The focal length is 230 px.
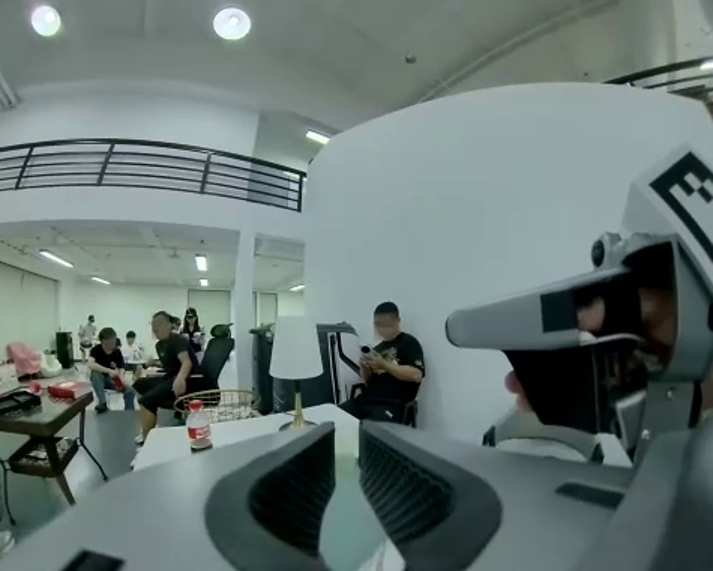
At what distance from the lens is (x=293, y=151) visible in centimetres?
493.4

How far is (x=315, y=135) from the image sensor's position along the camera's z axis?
5065 millimetres

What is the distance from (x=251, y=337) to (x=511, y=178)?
3.05 meters

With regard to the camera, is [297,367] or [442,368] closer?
[297,367]

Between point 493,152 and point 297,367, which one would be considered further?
point 493,152

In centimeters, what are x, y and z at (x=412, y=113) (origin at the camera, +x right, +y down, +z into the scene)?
(50.0, -153.8, 179.2)

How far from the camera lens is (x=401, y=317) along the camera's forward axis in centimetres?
171.7

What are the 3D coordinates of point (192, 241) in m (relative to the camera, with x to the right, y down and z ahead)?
(-2.698, -0.801, 3.276)

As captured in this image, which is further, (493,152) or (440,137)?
(440,137)

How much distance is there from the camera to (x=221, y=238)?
3260 mm

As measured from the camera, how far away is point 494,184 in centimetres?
122.5

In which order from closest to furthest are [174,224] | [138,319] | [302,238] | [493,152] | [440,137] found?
1. [493,152]
2. [440,137]
3. [174,224]
4. [302,238]
5. [138,319]

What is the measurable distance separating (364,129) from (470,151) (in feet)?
4.84

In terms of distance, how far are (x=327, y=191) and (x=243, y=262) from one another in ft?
4.76

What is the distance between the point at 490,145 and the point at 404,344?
4.613ft

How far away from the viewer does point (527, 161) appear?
1.06 m

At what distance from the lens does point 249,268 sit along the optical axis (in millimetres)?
2876

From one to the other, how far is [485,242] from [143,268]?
6.22m

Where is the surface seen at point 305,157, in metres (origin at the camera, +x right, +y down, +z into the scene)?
(-1.186, -3.115, 5.107)

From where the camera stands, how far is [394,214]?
1895 millimetres

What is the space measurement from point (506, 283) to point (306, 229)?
2.85 meters

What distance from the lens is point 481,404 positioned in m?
1.13

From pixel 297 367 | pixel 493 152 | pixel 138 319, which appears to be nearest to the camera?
pixel 297 367
